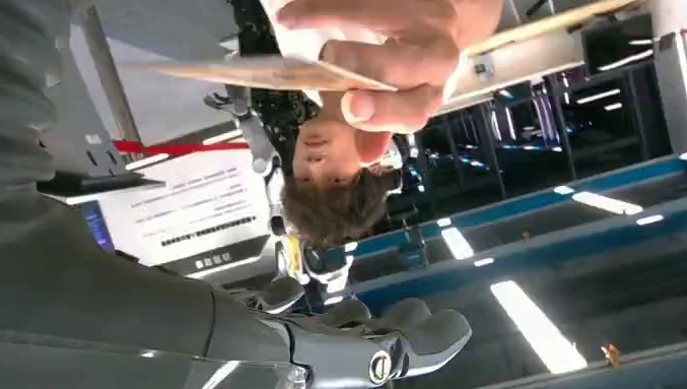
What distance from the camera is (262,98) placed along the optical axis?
1.97 meters

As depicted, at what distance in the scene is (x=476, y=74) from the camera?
8.833ft

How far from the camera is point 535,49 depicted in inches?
103.18

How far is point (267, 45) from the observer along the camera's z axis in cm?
207.3

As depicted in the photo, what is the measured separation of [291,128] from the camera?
196.7 cm
